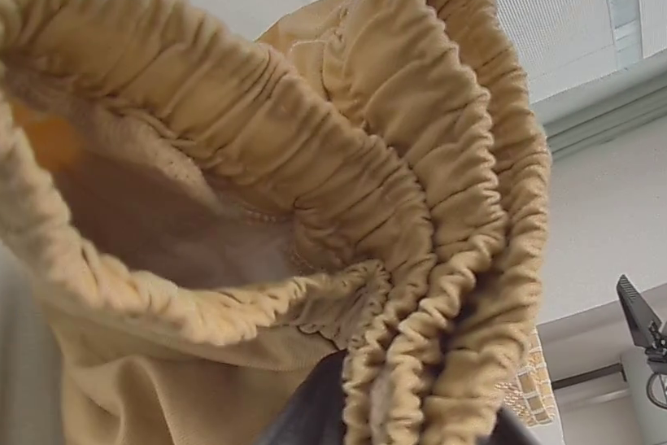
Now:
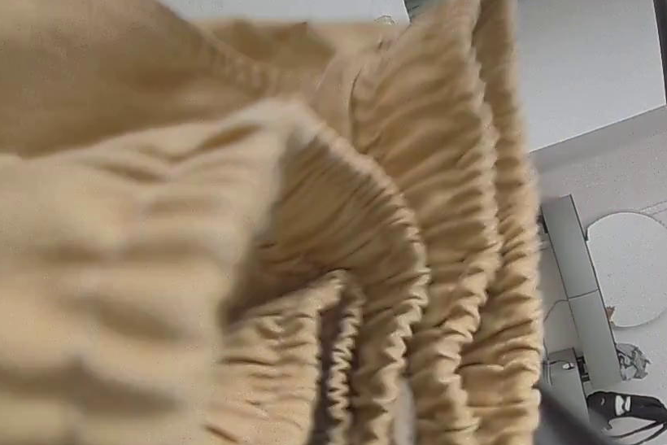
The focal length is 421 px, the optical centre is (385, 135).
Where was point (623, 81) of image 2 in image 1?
out of view
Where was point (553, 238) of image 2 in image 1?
[630, 384]
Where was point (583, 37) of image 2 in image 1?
[665, 189]
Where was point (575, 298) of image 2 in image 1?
out of view
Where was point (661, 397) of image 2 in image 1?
out of view
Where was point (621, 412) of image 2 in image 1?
out of view
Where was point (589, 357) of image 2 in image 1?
out of view
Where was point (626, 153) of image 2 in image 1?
out of view
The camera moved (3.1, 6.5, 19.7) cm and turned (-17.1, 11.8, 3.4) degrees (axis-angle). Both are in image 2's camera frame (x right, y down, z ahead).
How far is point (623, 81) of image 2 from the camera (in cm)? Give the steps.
Match in image 1: out of view, so can't triangulate
Depth: about 167.8 cm
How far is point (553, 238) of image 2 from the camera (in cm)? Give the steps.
Match in image 1: (630, 384)
Lens distortion: too large to triangulate
Depth: about 201.6 cm
